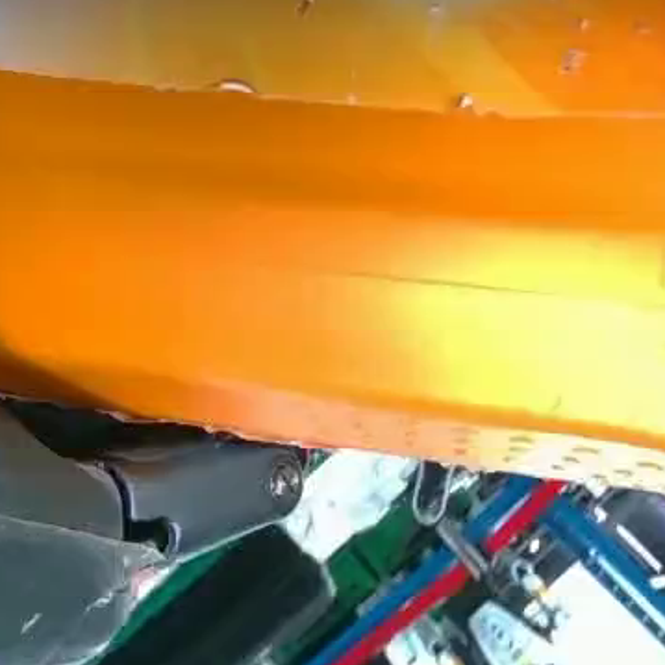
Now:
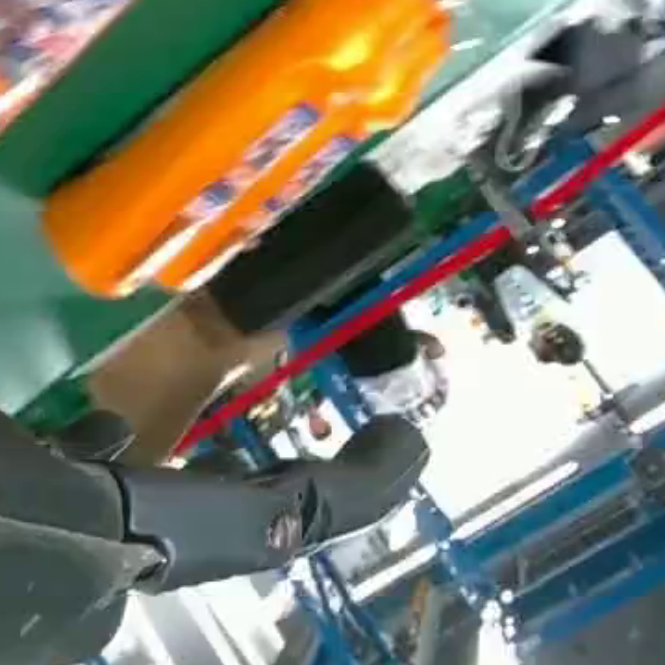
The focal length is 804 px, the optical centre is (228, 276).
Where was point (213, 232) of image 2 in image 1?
hidden
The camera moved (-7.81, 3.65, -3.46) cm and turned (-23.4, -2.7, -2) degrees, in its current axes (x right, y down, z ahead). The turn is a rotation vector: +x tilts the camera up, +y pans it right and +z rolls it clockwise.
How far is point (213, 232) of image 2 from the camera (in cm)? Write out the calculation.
Same point in image 1: hidden, so can't triangulate
Depth by eye ≈ 56.5 cm
